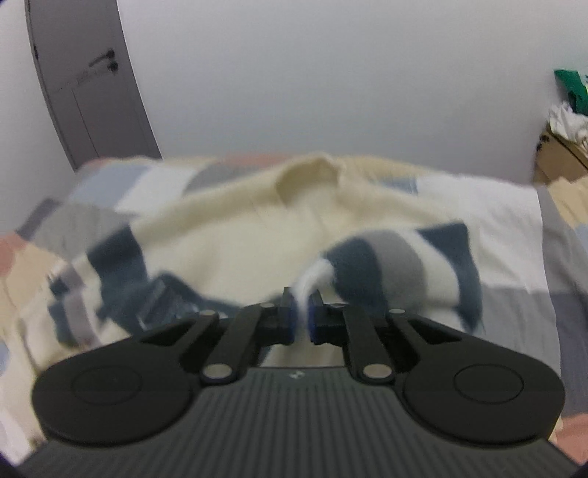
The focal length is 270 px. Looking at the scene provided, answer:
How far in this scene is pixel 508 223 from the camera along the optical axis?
268mm

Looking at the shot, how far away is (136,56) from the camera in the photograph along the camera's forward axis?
0.813m

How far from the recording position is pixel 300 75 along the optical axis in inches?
31.54

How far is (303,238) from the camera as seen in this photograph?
0.309m

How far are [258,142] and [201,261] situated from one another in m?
0.791

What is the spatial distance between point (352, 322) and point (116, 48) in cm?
134.8

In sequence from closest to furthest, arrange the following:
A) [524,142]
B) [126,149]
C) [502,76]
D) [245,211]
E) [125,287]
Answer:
[125,287] → [245,211] → [502,76] → [524,142] → [126,149]

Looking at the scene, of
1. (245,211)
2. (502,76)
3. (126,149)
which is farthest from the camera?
(126,149)

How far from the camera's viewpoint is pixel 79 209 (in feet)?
1.610

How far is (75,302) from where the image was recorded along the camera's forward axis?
0.254 metres

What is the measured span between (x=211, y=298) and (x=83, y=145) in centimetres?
164.0

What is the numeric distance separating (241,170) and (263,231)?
0.198 meters

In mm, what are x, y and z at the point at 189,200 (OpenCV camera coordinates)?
(-155, -40, 362)

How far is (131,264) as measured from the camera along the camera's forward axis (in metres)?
0.328

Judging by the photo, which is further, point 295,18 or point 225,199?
point 295,18

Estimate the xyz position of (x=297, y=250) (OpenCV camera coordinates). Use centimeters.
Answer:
(-0.2, 2.5, 29.8)

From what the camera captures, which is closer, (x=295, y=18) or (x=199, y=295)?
(x=199, y=295)

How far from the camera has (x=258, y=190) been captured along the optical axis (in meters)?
0.368

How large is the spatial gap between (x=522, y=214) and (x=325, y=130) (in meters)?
0.760

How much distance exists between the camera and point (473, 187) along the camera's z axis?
0.981 ft

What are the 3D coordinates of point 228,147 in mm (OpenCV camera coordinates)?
(-290, -326, 1054)

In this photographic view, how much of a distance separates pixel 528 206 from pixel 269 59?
843 millimetres

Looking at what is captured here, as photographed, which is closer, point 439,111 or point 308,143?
point 439,111
